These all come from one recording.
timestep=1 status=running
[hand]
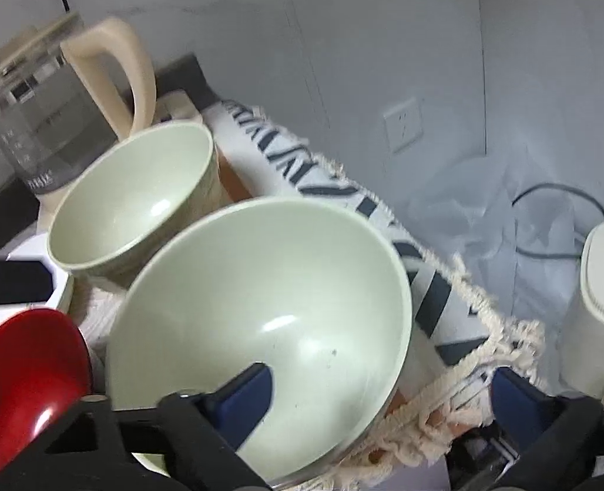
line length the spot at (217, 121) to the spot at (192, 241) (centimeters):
27
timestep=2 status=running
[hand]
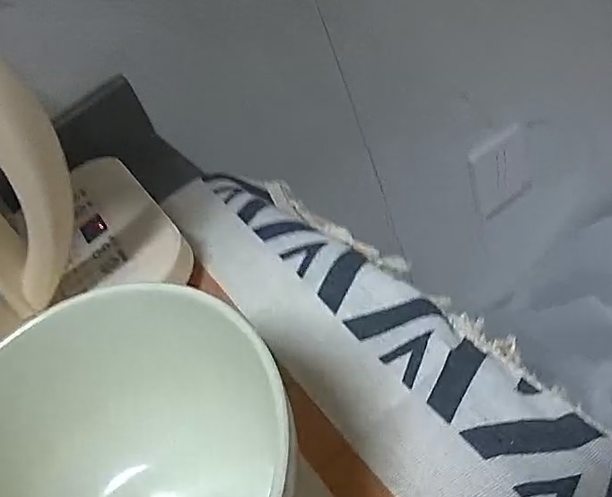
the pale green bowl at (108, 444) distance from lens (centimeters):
25
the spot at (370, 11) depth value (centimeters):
56
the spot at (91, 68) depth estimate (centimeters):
45
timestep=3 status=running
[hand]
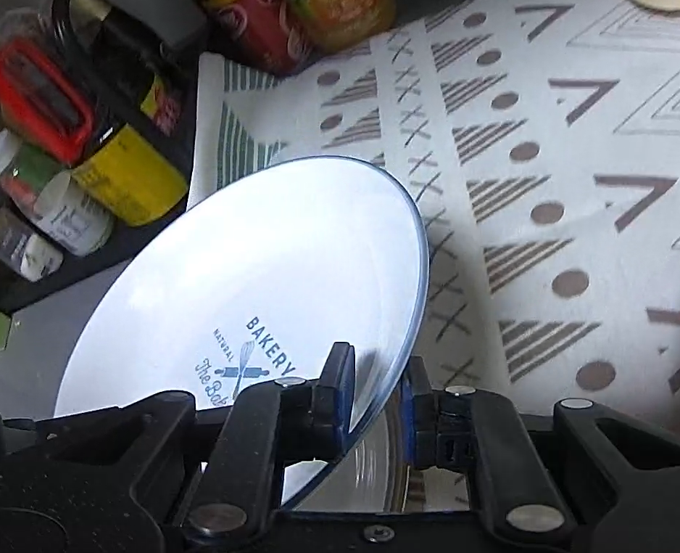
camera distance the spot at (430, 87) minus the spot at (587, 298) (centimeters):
12
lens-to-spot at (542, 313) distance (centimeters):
24
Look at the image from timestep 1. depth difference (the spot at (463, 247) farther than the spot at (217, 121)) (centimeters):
35
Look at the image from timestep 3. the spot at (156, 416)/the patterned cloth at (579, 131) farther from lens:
patterned cloth at (579, 131)
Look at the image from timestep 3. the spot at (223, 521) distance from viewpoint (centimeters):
6
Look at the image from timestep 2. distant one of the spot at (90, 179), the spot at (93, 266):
spot at (90, 179)
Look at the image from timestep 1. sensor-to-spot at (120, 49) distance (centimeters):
34
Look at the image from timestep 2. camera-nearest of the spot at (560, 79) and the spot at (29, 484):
spot at (29, 484)
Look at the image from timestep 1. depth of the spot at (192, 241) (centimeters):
24
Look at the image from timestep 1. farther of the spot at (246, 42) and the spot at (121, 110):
spot at (246, 42)
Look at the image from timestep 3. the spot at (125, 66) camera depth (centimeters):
34
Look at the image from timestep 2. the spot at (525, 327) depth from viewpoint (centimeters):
79
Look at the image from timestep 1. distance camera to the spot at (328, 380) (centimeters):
24
